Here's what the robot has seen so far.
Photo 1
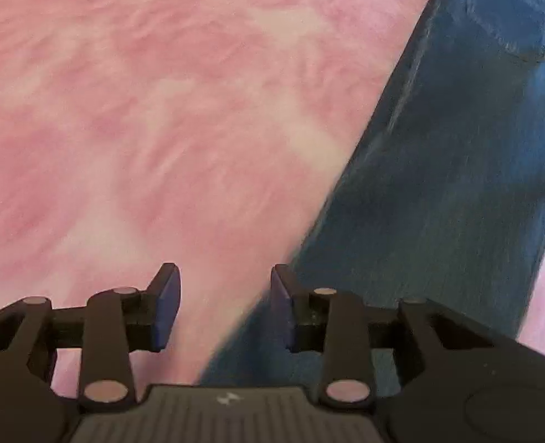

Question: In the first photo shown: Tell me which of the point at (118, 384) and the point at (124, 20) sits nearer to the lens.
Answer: the point at (118, 384)

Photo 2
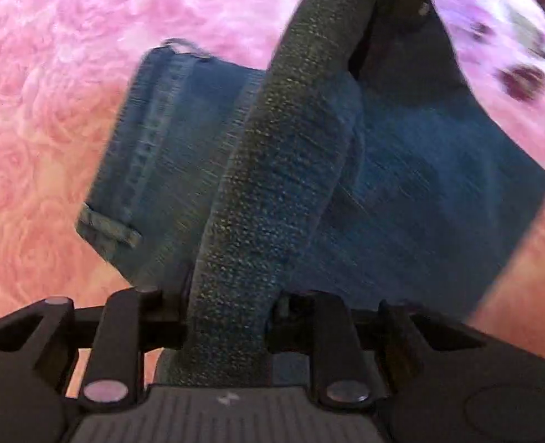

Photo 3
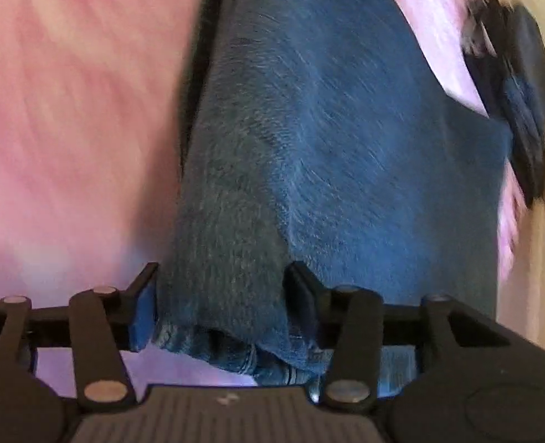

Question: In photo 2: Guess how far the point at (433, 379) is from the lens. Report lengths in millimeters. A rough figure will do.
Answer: 67 millimeters

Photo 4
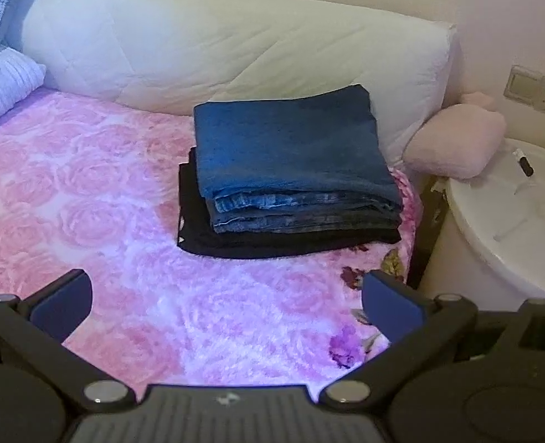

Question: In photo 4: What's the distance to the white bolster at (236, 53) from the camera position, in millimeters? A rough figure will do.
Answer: 853 millimeters

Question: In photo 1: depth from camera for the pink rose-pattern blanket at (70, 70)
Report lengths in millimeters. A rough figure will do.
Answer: 238 millimeters

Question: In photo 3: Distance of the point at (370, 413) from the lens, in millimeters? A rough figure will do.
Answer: 64 millimeters

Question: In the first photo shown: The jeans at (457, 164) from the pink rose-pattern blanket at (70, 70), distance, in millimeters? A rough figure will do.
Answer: 299 millimeters

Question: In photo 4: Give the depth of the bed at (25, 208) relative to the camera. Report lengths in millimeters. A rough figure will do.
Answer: 715 millimeters

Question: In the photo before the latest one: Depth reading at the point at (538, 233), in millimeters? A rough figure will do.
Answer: 818 millimeters

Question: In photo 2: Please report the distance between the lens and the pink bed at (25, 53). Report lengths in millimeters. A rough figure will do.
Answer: 395 millimeters

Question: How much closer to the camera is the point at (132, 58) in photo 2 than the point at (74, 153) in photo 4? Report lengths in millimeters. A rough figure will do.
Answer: 452 millimeters

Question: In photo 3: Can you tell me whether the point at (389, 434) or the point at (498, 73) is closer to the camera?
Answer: the point at (389, 434)

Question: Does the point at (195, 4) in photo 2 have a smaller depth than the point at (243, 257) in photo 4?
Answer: yep

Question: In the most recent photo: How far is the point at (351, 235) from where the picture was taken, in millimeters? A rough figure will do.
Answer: 713 millimeters

